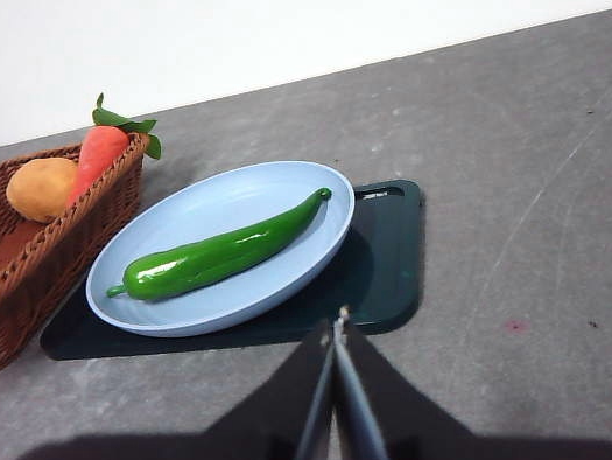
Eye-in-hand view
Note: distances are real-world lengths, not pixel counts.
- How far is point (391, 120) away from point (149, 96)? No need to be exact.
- Somewhere around 420 millimeters.
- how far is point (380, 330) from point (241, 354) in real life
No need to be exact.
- Best guess: 83 millimeters.
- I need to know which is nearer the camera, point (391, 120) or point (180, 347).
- Point (180, 347) is closer.
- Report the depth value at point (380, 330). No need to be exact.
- Estimated at 293 millimeters.
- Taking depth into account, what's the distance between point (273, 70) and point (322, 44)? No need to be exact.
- 79 millimeters
